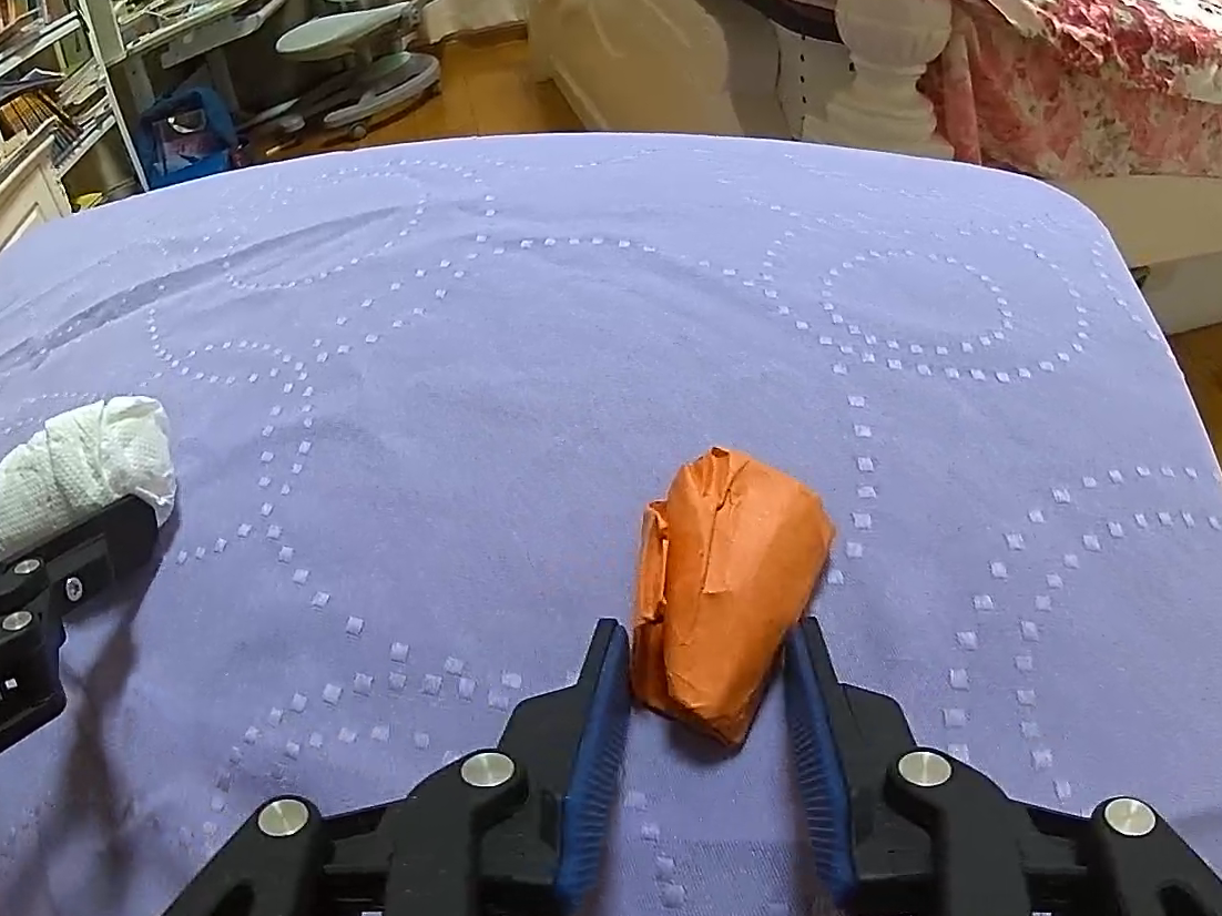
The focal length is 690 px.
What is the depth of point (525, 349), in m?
0.183
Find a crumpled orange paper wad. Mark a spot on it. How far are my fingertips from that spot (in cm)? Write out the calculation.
Where the fingertips would meet: pixel (716, 663), depth: about 12.9 cm
Crumpled orange paper wad: pixel (725, 590), depth: about 11.8 cm
Forward = object depth - fingertip depth = 11.8 - 12.9 = -1.1 cm
Right of the fingertips: about 0.2 cm
Down from the fingertips: about -1.6 cm
Total distance = sqrt(forward^2 + right^2 + down^2) = sqrt((-1.1)^2 + 0.2^2 + (-1.6)^2) = 2.0 cm
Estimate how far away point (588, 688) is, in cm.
9.9
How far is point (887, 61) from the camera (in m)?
0.455
